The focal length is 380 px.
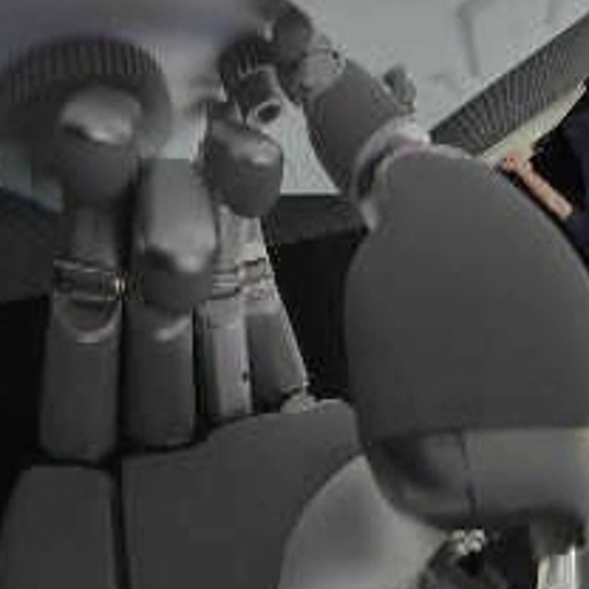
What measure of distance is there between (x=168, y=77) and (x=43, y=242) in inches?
4.62

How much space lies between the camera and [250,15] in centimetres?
10.0

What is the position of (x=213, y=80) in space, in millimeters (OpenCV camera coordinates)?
(-29, -58, 122)

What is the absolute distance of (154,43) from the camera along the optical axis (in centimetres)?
9.3

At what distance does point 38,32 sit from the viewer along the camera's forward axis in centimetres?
7.0

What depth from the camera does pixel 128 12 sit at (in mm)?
79

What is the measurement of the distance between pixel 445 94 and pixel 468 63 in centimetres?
3.5

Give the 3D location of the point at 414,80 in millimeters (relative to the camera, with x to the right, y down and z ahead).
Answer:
(71, -98, 200)

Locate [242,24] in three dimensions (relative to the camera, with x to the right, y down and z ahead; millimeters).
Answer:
(-17, -65, 103)

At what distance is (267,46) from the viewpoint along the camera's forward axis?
111 millimetres

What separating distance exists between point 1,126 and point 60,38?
24 millimetres

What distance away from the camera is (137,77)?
0.090 metres

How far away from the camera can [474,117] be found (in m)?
0.370

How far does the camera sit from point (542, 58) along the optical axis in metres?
0.287

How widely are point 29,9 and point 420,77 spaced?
0.201 m

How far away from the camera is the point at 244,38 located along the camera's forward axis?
0.109 metres

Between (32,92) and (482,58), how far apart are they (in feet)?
0.769
